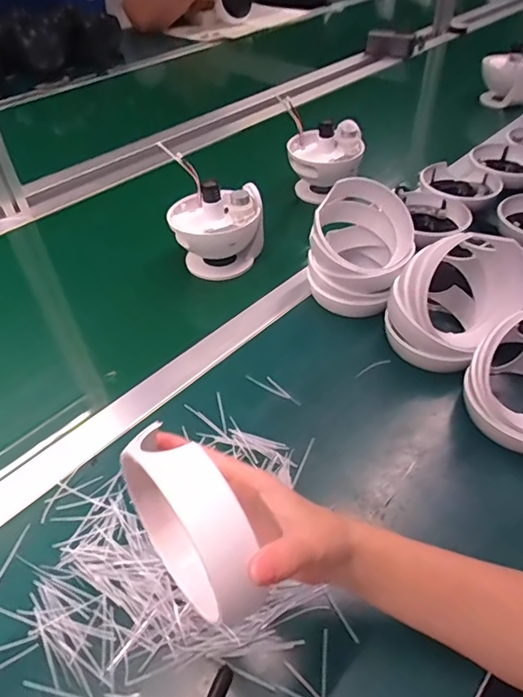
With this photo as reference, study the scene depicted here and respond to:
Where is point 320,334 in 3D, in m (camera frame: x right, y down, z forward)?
(0.068, -0.016, 0.571)

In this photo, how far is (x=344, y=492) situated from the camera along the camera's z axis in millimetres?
431

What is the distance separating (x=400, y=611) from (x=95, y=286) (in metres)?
0.805

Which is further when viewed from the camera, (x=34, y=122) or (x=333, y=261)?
(x=34, y=122)

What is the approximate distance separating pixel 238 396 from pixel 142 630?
0.227 meters

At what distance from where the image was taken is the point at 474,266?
54.9cm

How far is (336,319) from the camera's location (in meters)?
0.596

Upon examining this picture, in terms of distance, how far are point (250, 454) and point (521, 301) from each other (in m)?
0.322

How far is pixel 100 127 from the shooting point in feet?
4.707

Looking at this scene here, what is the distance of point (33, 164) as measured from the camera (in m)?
1.400

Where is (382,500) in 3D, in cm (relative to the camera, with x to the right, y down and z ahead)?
(10.4, 13.1, 42.8)

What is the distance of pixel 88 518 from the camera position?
0.418 meters

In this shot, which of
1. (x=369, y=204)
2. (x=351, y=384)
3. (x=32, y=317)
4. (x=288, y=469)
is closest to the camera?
(x=288, y=469)

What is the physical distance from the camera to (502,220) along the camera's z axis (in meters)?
0.706

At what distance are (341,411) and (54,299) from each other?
65.8cm

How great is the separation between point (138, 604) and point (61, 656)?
0.190 feet

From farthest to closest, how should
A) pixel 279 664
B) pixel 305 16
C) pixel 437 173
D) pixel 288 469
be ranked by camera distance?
pixel 305 16 > pixel 437 173 > pixel 288 469 > pixel 279 664

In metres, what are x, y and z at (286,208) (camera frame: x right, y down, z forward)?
(0.042, -0.242, 0.856)

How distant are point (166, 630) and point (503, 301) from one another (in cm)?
44.9

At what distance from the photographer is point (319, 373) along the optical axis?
530 millimetres

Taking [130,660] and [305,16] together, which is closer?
[130,660]

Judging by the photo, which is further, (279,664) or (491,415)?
(491,415)

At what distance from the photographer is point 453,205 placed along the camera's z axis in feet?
2.324
